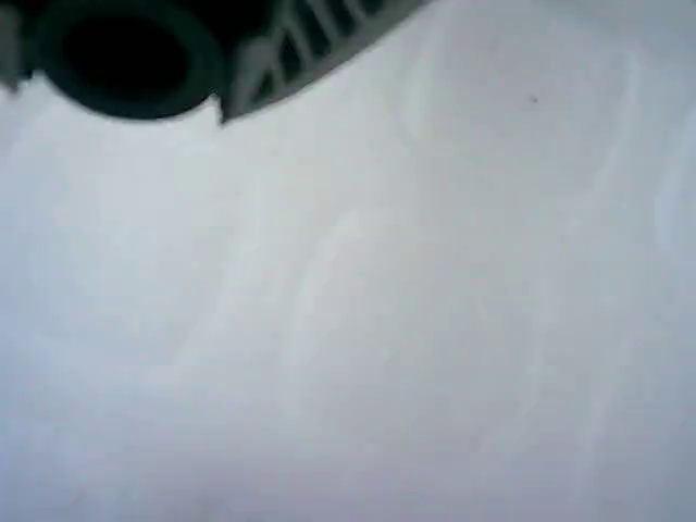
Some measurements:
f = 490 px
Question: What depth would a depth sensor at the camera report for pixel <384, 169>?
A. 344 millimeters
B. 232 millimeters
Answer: B

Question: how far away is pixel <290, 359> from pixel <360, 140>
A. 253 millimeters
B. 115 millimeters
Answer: B

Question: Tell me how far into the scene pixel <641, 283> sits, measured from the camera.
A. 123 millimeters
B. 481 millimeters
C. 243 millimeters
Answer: C

